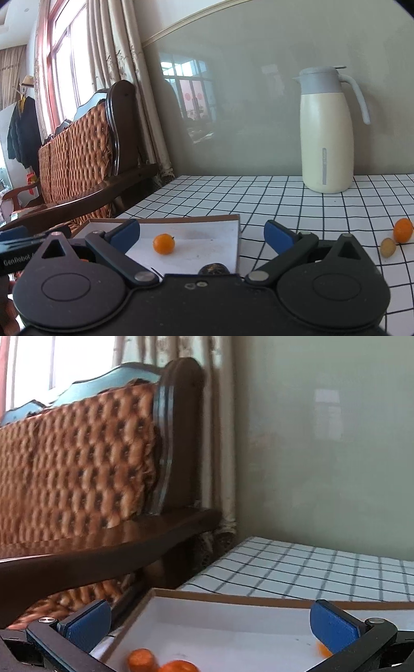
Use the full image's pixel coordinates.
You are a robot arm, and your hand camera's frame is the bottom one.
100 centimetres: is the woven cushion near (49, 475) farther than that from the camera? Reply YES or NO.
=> NO
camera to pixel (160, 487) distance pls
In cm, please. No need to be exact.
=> Somewhere near 59 centimetres.
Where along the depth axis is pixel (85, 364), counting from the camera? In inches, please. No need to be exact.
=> 42 inches, roughly.
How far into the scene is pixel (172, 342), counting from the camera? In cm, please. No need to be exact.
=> The camera is 66 centimetres from pixel (172, 342).
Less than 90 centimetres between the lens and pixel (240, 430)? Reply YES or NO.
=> YES
